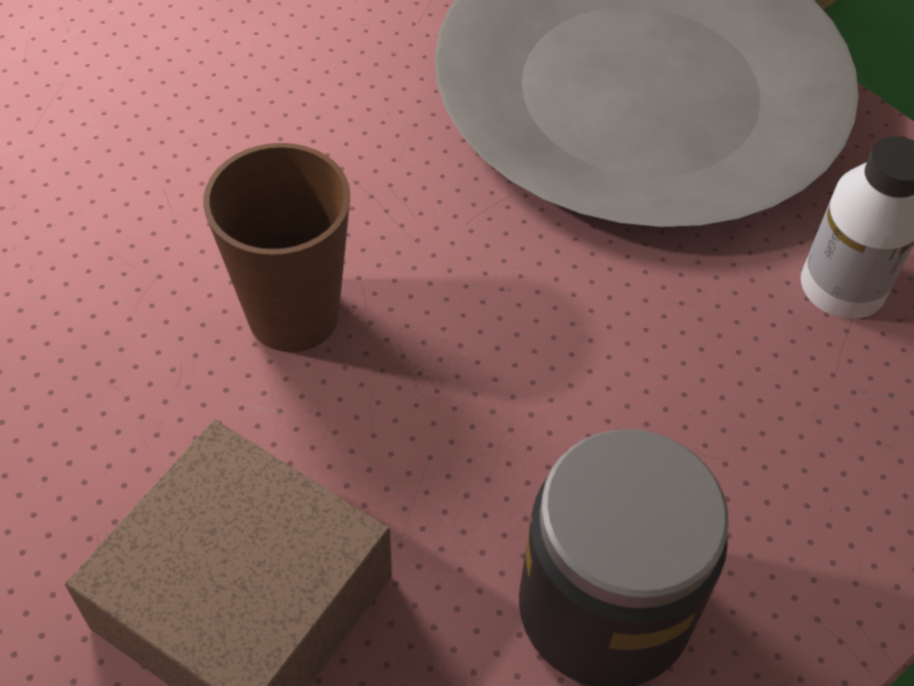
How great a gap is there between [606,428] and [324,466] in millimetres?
148

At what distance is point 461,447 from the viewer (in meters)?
0.65

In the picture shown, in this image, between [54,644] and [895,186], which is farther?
[895,186]

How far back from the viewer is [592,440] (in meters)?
0.53

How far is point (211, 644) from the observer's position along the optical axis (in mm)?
531

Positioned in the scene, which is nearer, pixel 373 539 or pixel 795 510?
pixel 373 539

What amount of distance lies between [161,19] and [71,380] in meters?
0.28

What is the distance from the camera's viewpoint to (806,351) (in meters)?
0.69

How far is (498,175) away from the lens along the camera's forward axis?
756mm

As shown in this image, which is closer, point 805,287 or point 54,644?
point 54,644

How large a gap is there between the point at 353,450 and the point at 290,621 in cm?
12.8

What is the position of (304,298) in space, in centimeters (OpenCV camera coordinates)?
(-7.7, -2.2, 63.4)

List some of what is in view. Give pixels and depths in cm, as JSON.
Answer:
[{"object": "bottle", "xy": [864, 233], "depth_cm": 64.7}, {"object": "cup", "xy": [282, 215], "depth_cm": 66.7}]

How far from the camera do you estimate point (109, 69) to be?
79.9cm

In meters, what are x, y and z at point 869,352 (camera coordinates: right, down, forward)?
(0.226, 0.005, 0.690)

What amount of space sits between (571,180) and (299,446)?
0.23 metres

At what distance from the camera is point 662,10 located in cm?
83.7

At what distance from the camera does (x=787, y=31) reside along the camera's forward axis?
813 mm
